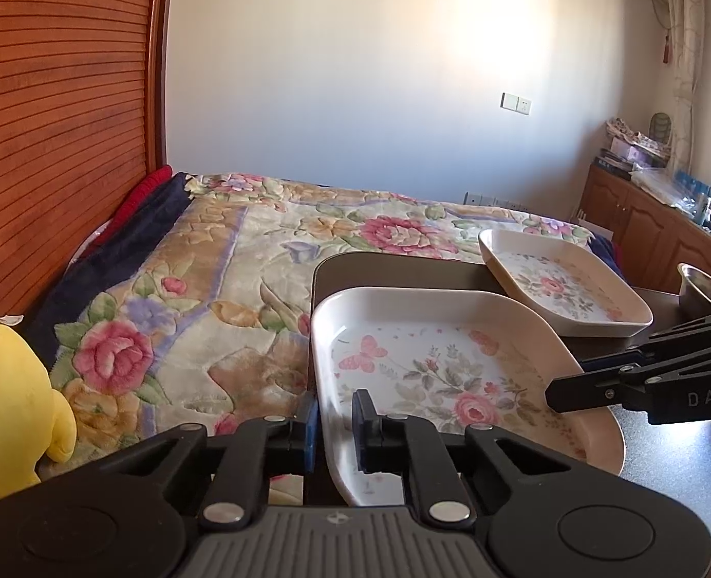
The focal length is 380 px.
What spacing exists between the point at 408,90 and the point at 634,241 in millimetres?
1340

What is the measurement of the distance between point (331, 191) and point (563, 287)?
39.35 inches

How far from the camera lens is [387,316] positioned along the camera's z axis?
0.22 meters

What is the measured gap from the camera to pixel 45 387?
287 millimetres

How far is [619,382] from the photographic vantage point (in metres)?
0.14

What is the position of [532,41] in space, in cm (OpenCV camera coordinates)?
(92.5, -129.1, 152.1)

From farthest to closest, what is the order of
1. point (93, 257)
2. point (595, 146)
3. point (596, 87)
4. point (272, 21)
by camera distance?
1. point (595, 146)
2. point (596, 87)
3. point (272, 21)
4. point (93, 257)

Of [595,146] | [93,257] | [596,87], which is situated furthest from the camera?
[595,146]

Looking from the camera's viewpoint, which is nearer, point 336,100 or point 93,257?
point 93,257

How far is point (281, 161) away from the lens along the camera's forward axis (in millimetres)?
1843

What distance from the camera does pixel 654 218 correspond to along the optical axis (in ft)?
4.51

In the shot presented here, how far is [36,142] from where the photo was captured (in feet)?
1.37

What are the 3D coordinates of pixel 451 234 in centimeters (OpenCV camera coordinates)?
(27.5, -15.7, 107.2)

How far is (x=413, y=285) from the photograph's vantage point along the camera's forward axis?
0.27 m

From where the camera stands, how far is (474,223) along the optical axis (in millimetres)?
1168

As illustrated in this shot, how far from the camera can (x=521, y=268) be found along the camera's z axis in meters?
0.32

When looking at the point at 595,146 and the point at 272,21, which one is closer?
the point at 272,21

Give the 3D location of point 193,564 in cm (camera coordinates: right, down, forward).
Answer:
(-2.4, 4.1, 4.2)

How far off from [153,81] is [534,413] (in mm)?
1034

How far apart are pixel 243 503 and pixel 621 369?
167mm

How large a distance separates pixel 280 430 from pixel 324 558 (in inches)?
2.07

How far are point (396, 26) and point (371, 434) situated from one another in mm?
1925

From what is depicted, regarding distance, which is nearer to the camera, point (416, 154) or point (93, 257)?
point (93, 257)
